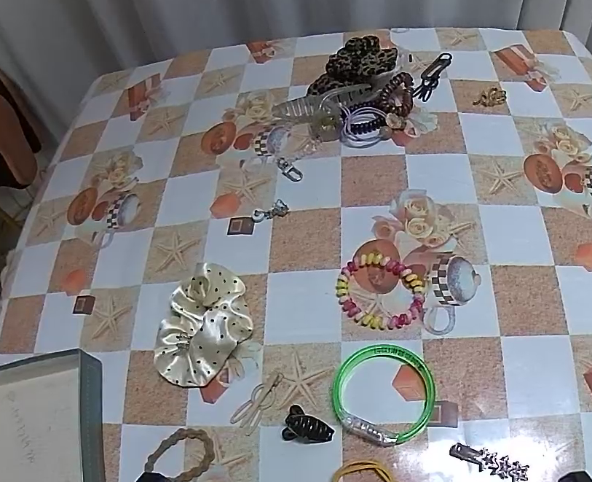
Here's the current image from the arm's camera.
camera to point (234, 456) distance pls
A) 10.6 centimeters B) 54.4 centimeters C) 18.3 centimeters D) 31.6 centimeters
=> D) 31.6 centimeters
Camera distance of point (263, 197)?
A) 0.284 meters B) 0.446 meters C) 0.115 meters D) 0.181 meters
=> B) 0.446 meters
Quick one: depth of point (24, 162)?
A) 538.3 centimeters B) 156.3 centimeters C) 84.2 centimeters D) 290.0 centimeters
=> C) 84.2 centimeters
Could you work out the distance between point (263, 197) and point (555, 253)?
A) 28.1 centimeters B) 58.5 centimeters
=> A) 28.1 centimeters
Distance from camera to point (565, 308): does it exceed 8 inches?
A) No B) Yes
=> B) Yes
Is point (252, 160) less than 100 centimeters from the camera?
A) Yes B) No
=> A) Yes
